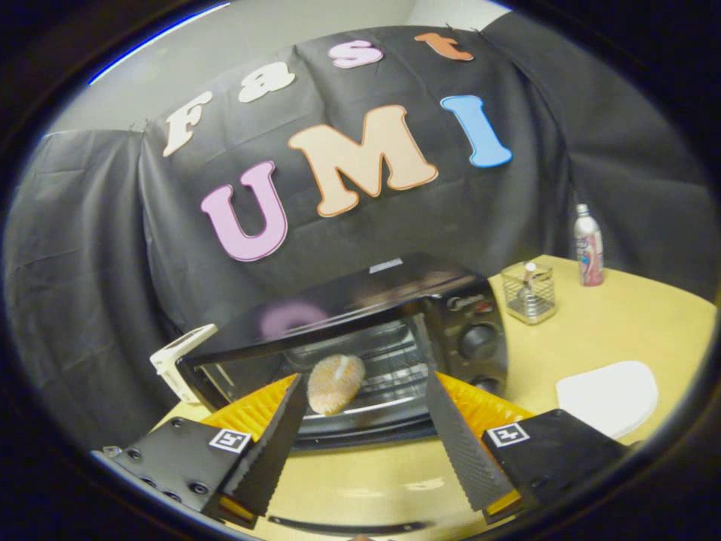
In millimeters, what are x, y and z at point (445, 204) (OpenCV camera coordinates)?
(234, -213, 631)

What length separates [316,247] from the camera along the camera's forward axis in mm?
681

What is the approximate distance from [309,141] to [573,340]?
803 mm

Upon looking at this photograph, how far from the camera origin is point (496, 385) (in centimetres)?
18.2

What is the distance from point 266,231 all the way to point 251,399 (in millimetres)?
658

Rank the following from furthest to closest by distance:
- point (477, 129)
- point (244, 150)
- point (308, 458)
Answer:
point (244, 150) > point (477, 129) > point (308, 458)

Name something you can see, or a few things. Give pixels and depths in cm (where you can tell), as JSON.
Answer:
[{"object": "food", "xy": [335, 383], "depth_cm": 24.6}, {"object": "toaster oven", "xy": [407, 300], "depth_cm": 17.4}, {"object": "bench", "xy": [602, 330]}]

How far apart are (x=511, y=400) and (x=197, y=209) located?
98.9cm

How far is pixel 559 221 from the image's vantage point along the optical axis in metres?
0.62

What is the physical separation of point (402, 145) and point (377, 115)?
0.14 meters

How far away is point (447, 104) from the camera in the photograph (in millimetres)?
552

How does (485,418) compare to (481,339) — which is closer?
(485,418)

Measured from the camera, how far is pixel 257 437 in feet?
0.22

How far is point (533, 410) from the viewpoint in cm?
18.4

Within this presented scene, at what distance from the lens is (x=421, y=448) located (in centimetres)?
19.7

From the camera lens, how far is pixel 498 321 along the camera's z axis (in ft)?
0.55

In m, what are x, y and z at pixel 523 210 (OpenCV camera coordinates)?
(0.495, -0.220, 0.615)

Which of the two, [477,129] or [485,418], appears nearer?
[485,418]
